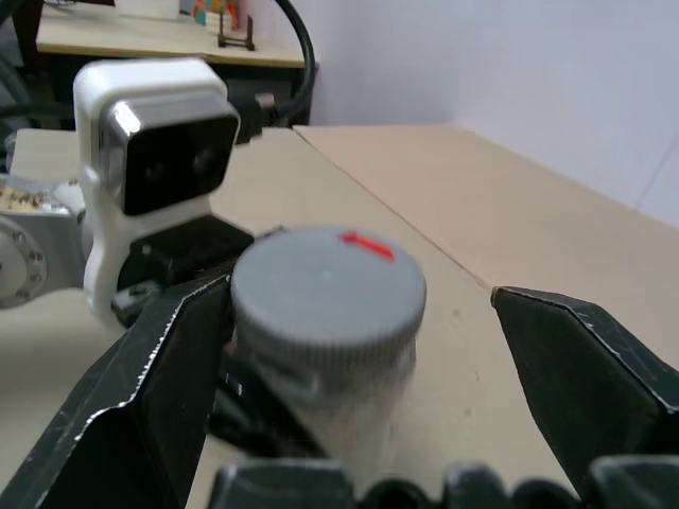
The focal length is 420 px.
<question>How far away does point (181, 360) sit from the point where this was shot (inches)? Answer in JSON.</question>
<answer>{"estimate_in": 2.7}</answer>
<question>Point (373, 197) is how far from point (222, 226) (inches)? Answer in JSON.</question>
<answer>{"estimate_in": 14.2}</answer>
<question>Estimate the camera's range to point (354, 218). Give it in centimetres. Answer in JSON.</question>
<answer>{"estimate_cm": 45.9}</answer>
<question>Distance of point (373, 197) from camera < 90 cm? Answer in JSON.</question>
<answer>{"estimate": true}</answer>
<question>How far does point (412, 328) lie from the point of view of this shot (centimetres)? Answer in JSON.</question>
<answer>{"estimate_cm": 9.2}</answer>
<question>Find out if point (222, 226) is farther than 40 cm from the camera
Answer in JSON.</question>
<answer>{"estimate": false}</answer>
